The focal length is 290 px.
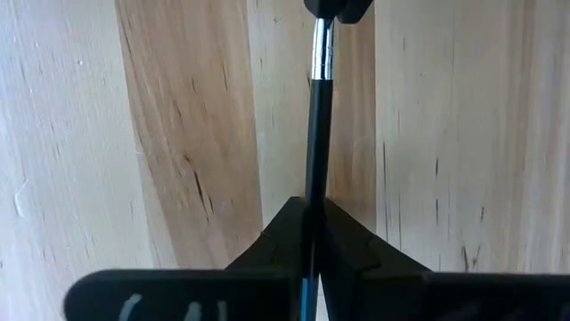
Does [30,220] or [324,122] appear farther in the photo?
[30,220]

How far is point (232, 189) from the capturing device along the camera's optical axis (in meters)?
0.107

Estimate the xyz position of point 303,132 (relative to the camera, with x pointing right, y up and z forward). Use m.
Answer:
(0.006, 0.011, 0.104)

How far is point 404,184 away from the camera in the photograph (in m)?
0.109

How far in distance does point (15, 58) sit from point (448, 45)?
147 millimetres

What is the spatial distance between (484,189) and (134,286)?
12.2cm

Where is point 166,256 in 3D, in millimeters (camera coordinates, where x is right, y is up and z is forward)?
(-46, -36, 111)

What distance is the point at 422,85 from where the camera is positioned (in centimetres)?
10.3

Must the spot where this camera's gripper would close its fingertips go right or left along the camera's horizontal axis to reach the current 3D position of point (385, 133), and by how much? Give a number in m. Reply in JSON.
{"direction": "right", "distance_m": 0.026}

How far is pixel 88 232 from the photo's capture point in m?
0.108

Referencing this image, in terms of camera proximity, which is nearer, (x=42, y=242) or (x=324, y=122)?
(x=324, y=122)

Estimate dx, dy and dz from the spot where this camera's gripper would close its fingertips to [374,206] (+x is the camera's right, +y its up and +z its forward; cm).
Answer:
(2.3, 0.2, 0.1)

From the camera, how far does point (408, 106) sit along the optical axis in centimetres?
10.4

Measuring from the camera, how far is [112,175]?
10.4 cm

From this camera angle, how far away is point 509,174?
0.110m

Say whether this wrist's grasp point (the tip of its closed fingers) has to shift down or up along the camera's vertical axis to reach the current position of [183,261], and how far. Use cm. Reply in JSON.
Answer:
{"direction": "down", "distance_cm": 1.9}

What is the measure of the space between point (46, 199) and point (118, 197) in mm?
26

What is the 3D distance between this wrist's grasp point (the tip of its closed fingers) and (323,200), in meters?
0.017

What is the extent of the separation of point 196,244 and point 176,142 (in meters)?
0.040

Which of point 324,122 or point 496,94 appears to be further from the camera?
point 496,94

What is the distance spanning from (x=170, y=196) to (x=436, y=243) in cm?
10.5

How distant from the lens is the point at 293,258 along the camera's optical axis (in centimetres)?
6.3

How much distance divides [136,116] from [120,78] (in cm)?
1.3

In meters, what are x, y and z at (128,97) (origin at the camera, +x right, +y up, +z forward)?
(-0.055, 0.023, 0.099)

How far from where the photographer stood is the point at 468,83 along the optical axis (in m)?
0.103
